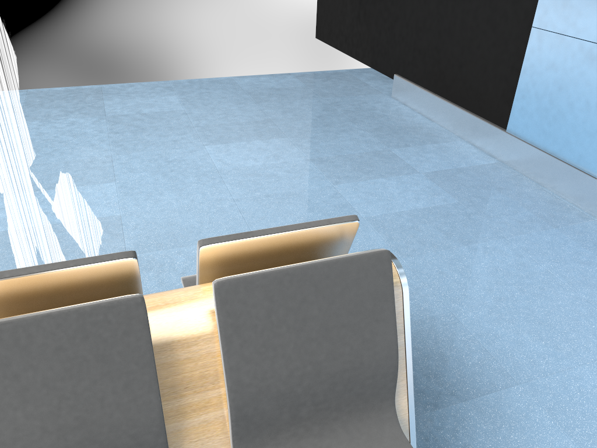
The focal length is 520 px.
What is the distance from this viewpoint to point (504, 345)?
2.38 metres

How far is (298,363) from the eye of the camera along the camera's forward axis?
1360 mm

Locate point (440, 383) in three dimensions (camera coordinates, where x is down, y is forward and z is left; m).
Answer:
(0.67, 2.17, -0.60)

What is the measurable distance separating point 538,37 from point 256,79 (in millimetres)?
3296

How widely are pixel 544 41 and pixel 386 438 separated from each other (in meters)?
3.27

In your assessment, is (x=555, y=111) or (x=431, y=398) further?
(x=555, y=111)

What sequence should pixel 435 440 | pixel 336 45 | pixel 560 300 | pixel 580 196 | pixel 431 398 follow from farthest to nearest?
pixel 336 45 → pixel 580 196 → pixel 560 300 → pixel 431 398 → pixel 435 440

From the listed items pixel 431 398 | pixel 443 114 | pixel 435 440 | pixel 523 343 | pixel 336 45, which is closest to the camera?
pixel 435 440

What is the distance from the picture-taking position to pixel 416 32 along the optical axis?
5.72m

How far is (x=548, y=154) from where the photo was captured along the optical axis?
12.3 feet

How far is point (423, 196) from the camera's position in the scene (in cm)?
365

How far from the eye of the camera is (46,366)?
1152mm

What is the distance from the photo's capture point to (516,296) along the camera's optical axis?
271 centimetres

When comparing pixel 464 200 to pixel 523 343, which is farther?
pixel 464 200

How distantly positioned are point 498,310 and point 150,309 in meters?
1.89

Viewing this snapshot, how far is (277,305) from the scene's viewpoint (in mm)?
1319

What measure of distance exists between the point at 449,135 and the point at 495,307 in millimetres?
2461

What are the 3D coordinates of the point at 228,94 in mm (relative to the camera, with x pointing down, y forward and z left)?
(-1392, 5572, 757)

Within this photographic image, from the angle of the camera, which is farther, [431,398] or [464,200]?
[464,200]

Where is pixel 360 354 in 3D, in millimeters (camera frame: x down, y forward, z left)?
(359, 1419, -170)

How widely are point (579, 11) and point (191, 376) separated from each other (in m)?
3.44

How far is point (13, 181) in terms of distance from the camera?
2028mm

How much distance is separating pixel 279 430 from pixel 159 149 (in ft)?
10.6
